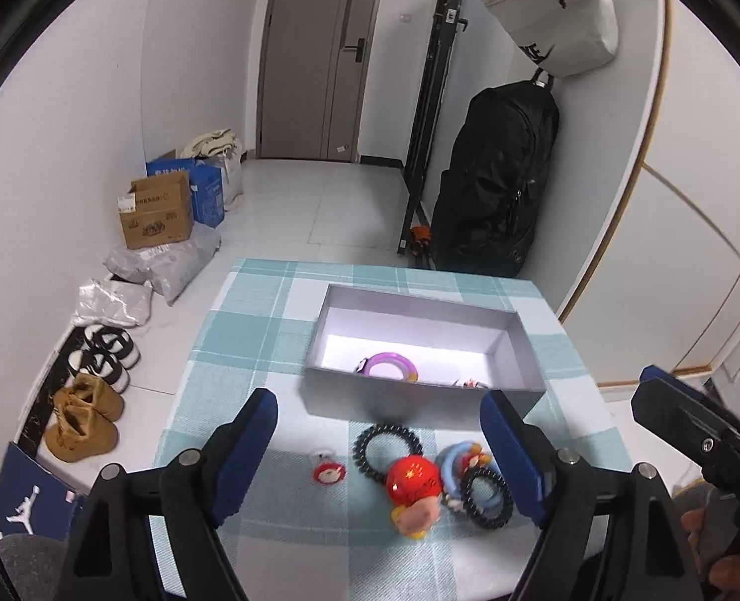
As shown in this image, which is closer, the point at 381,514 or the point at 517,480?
the point at 517,480

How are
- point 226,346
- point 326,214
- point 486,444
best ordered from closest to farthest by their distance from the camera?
point 486,444
point 226,346
point 326,214

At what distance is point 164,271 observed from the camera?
2.755 ft

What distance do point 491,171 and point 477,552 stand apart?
53.4 cm

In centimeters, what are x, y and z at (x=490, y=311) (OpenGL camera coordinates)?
(11.3, -1.0, -27.4)

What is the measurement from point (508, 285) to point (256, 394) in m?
0.408

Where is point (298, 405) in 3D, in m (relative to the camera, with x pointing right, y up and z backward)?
(-0.060, -0.086, -0.238)

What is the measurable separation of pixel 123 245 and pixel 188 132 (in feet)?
2.581

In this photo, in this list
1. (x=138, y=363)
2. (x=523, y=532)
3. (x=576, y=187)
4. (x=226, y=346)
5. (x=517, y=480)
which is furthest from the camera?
(x=138, y=363)

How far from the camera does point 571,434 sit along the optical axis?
230 millimetres

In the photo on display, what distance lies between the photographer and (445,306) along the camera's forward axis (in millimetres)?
275

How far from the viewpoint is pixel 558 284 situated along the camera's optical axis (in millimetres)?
479

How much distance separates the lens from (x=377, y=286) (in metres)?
0.383

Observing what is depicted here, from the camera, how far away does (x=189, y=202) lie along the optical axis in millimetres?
970

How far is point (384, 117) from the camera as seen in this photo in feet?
6.935

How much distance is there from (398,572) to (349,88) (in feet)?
8.427

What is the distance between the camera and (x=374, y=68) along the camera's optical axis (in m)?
1.840

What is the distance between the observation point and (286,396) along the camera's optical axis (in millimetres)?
242

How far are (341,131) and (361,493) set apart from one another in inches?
98.90

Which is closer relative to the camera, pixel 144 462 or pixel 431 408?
pixel 431 408

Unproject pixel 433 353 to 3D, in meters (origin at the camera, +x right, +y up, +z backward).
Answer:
(0.064, -0.053, -0.300)

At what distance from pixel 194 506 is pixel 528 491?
0.082 m

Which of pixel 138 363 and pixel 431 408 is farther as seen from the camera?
pixel 138 363
